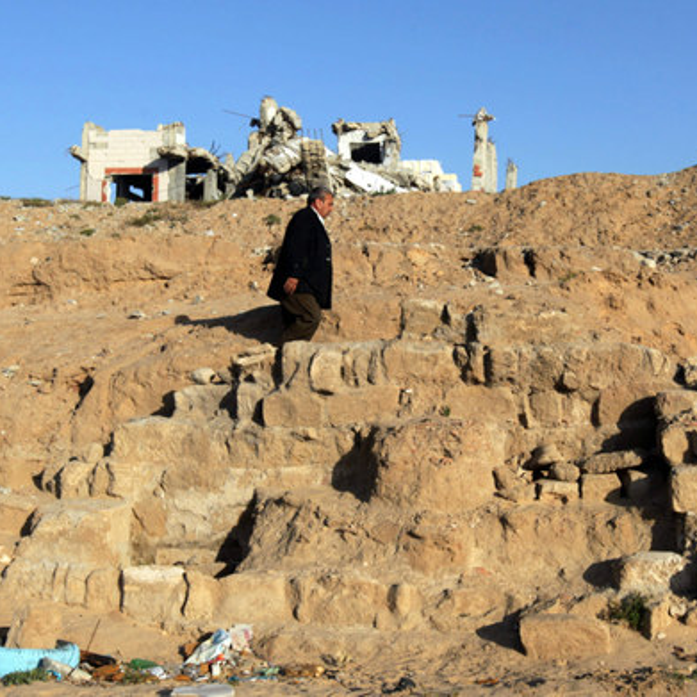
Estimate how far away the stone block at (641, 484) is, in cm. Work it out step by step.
Endpoints: (622, 487), (666, 487)
True span ≈ 28.5 cm
Span in pixels = 666 − 622 = 44 px
Focal length ≈ 970 px
Depth = focal length × true span ÷ span in pixels = 970 × 28.5 ÷ 44 = 628.3 cm
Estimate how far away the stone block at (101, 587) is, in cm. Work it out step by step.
Endpoints: (103, 569), (103, 611)
True span ≈ 27.3 cm
Span in pixels = 611 − 569 = 42 px
Depth = focal length × true span ÷ span in pixels = 970 × 27.3 ÷ 42 = 630.5 cm
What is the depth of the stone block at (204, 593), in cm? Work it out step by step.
Endpoints: (199, 571), (199, 621)
True span ≈ 31.8 cm
Span in pixels = 621 − 571 = 50 px
Depth = focal length × true span ÷ span in pixels = 970 × 31.8 ÷ 50 = 616.9 cm
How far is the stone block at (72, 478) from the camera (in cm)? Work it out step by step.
Endpoints: (44, 475), (93, 475)
True span ≈ 36.7 cm
Span in pixels = 93 − 44 = 49 px
Depth = focal length × true span ÷ span in pixels = 970 × 36.7 ÷ 49 = 726.5 cm
